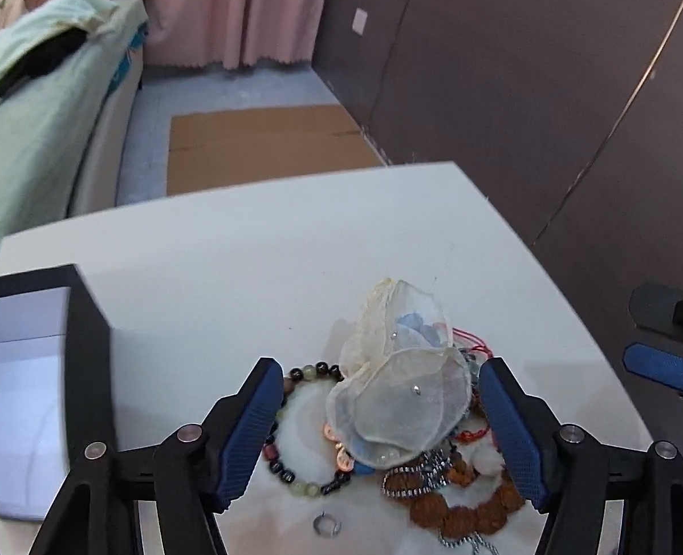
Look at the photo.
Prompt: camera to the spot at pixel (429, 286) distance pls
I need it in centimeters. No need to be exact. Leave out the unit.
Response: 24

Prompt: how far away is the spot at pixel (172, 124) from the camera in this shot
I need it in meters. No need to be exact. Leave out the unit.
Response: 1.06

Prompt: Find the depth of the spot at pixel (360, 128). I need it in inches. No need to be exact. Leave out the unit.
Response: 47

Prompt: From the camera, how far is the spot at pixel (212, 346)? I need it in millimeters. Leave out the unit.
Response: 185

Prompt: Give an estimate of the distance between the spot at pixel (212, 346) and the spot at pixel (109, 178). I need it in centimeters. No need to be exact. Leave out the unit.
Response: 68

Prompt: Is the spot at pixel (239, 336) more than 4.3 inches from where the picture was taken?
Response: Yes

